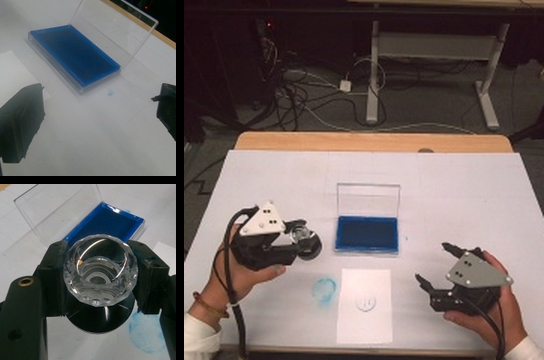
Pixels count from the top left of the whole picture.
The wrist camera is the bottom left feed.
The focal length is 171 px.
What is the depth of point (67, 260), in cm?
9.2
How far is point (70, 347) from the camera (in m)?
0.195
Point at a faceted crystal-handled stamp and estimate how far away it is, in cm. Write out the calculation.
Location: (100, 272)
Opposite edges: (100, 234), (100, 306)
Apparent size = 306 − 234 = 72 px
Actual size ≈ 3.9 cm
Depth = focal length × actual size / apparent size = 171 × 3.9 / 72 = 9.3 cm
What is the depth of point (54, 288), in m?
0.081
